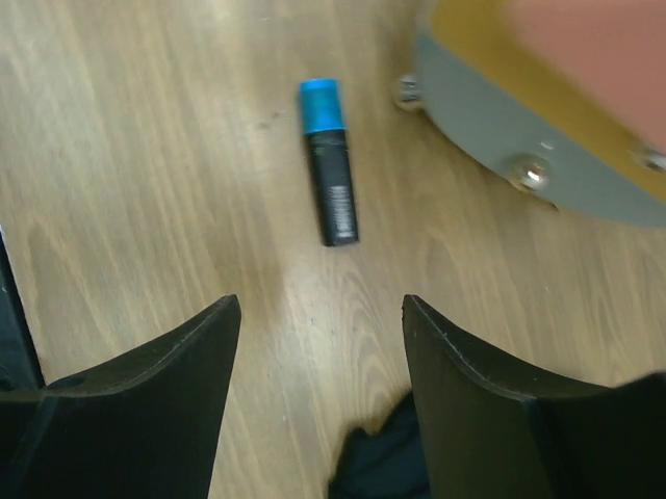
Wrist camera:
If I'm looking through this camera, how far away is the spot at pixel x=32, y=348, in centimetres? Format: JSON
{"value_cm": 22.6}

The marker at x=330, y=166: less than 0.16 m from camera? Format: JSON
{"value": false}

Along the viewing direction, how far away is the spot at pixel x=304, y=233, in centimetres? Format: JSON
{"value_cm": 26.9}

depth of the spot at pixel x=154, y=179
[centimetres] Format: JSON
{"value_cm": 24.2}

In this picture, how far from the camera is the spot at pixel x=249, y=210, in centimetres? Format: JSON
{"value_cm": 25.9}

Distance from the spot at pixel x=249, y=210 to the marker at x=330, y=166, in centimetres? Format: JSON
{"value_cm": 5.8}

